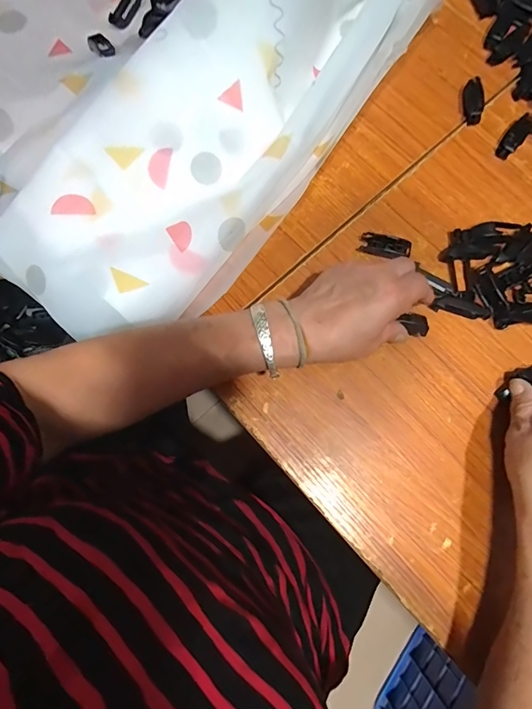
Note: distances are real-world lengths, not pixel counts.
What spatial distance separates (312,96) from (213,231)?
0.17 metres

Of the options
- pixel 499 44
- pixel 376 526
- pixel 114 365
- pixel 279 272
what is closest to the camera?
pixel 114 365

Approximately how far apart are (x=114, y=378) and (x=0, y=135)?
1.043 feet

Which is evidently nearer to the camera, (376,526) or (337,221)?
(376,526)

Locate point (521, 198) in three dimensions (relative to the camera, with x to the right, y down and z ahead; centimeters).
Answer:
(26.8, -16.3, 40.8)

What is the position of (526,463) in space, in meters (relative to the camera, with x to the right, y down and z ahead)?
(0.196, 0.082, 0.292)

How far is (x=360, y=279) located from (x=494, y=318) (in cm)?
16.5

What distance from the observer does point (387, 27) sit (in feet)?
1.35

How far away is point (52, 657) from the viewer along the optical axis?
0.621ft

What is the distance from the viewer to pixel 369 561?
13.39 inches

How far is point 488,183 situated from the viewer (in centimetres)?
41.2

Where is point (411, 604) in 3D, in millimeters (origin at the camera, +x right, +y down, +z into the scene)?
(125, 214, 334)

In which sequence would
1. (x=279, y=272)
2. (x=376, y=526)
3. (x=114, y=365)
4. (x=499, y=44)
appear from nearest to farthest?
(x=114, y=365)
(x=376, y=526)
(x=279, y=272)
(x=499, y=44)

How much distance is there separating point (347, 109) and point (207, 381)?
330 millimetres

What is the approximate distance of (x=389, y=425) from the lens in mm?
362

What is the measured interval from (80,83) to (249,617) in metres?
0.52

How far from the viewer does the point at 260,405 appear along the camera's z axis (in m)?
0.36

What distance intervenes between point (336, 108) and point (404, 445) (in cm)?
34.0

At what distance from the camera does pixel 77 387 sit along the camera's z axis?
27.9cm

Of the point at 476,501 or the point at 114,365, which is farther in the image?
the point at 476,501

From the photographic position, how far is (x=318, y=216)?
15.86 inches

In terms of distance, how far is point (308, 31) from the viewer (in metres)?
0.39
